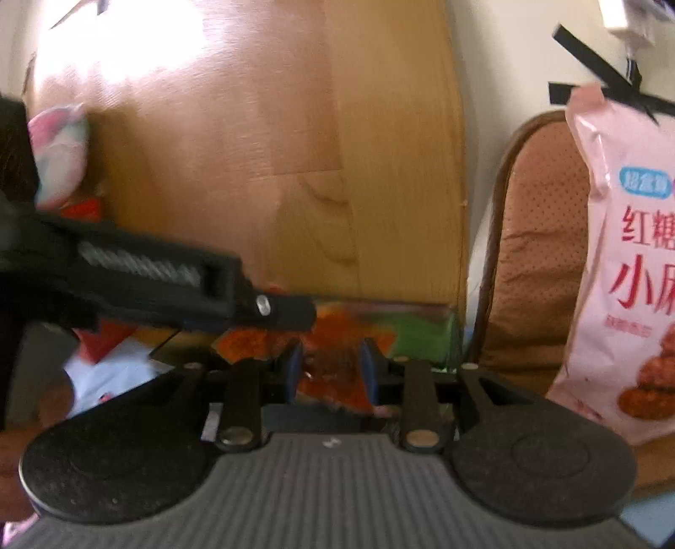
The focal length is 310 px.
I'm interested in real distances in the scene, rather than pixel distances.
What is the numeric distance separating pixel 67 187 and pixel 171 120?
17.2 cm

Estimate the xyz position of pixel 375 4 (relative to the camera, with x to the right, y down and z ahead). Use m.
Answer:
(0.032, -0.185, 0.159)

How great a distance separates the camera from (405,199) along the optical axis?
0.729ft

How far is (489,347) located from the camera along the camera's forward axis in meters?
0.24

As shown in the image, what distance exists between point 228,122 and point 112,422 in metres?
0.25

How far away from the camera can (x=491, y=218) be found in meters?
0.21

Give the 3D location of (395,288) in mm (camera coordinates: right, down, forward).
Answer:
(56, 15, 264)

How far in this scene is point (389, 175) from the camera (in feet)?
0.71

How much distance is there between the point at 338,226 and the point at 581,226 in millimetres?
191

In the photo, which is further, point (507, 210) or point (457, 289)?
point (457, 289)

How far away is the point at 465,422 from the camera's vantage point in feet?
0.23

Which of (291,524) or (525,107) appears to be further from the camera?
(525,107)

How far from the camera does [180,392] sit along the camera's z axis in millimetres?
70

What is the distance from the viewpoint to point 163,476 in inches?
1.60

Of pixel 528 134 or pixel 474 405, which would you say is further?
pixel 528 134

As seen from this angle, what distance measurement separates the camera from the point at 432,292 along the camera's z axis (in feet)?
0.84

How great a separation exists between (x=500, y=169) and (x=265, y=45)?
20.0cm

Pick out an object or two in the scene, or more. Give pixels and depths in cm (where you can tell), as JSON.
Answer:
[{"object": "brown chair", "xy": [544, 236], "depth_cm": 18.9}, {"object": "pink bag", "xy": [624, 270]}, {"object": "orange-red packet", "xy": [333, 380], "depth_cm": 14.3}]
